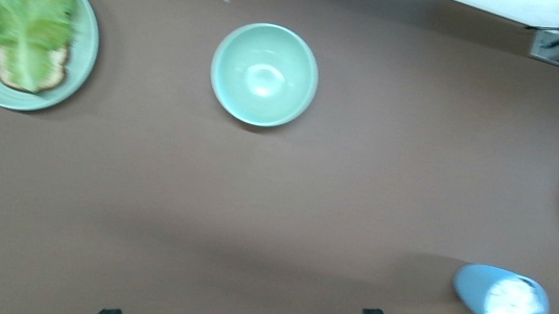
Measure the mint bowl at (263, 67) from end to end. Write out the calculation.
Physical size ≈ 14.1 cm
Edge pixels: (211, 74), (317, 74)
Apparent size = 317 − 211 = 106 px
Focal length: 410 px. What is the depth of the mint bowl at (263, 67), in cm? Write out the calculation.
Distance from the camera = focal length × physical size / apparent size = 410 × 14.1 / 106 = 54.5 cm
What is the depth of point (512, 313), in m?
0.501
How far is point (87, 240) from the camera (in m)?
0.578
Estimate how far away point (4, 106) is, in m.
0.547
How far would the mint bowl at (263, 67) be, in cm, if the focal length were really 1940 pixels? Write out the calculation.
Distance from the camera = focal length × physical size / apparent size = 1940 × 14.1 / 106 = 258.1 cm
